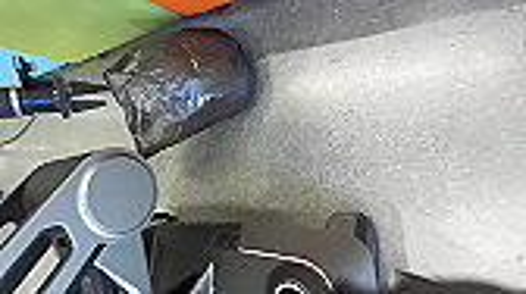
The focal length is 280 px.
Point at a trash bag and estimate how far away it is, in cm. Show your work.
Position in the image: (180, 79)
Endpoints: (126, 110), (242, 55)
Apparent size = sqrt((242 - 126)^2 + (110 - 55)^2) = 128 px
True size: about 28.4 cm
Distance from the camera = focal length * true size / apparent size = 280 * 28.4 / 128 = 62.1 cm
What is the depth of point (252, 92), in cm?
69.9
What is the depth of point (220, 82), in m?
0.634
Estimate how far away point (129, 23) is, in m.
0.769
